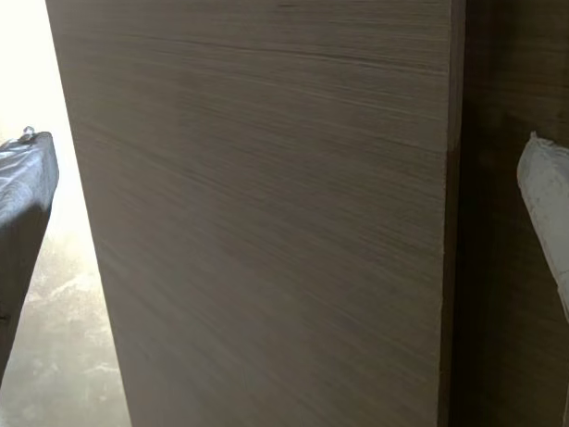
Looking at this photo, would you say point (326, 238) is nearer to the camera than point (507, 233)?

no

Camera-to-point (389, 107) range? Use a full sentence.

In camera coordinates, point (389, 107) has a depth of 14.4 cm.

Give me the difference in range between point (78, 5) and point (290, 244), the first being farther. Use a full sentence.

The difference in camera distance, point (78, 5) minus point (290, 244), is 7.9 cm.

How much distance lies between point (389, 107) and point (78, 5), point to point? Use a full sentence.

In the real scene, point (389, 107) and point (78, 5) are separated by 19.2 cm, point to point.

In terms of depth, which comes first from the camera: point (296, 276) or point (74, 58)? Use a full sentence.

In the depth comparison of point (296, 276) and point (74, 58), the closer one is point (296, 276).

